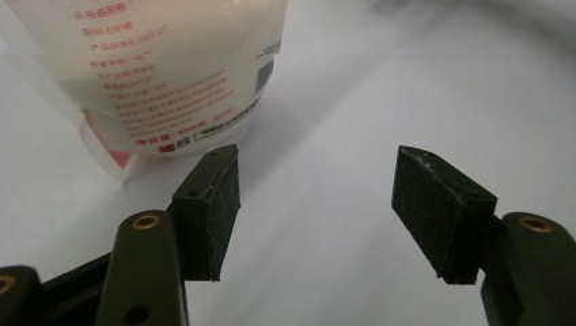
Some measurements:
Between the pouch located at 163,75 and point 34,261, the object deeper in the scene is point 34,261.
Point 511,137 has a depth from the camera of 25.1 cm.
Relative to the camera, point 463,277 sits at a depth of 7.8 cm.
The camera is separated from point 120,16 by 9.9 cm.
